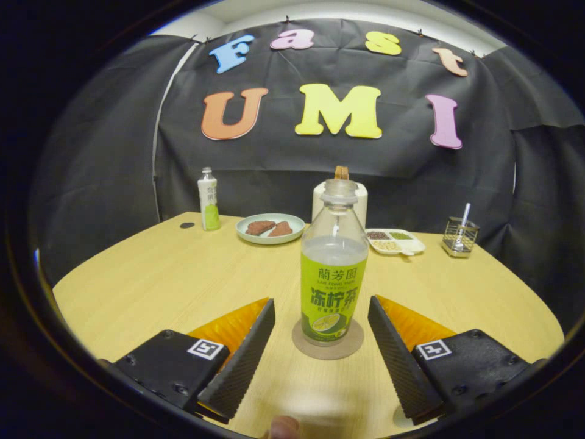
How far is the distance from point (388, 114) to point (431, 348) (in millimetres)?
802

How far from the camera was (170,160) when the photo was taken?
741 millimetres

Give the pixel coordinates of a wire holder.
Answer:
(460, 235)

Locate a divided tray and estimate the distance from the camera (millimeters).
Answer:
[395,241], 454 millimeters

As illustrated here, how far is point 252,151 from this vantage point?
0.70 metres

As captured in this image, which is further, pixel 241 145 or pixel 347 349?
pixel 241 145

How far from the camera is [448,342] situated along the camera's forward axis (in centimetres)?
4.9

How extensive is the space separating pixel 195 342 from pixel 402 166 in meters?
0.77

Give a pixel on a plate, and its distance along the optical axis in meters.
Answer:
(270, 228), 0.571 meters

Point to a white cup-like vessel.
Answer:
(361, 200)

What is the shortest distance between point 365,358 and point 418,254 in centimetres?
36.0

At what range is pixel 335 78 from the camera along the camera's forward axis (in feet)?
1.90

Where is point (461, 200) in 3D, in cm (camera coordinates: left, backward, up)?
(-68.8, -58.3, 9.6)

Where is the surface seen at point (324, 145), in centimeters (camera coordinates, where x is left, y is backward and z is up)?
(-10.6, -65.5, 30.7)

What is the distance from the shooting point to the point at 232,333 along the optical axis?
0.302 feet

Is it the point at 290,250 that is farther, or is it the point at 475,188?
the point at 475,188

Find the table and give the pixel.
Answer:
(142, 286)

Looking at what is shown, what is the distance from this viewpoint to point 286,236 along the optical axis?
47.7cm

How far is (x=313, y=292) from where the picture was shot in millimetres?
156

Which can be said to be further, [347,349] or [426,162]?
[426,162]

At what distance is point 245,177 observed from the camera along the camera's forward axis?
0.72 m

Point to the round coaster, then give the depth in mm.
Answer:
(328, 352), 168 mm

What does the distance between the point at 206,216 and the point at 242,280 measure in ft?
1.00
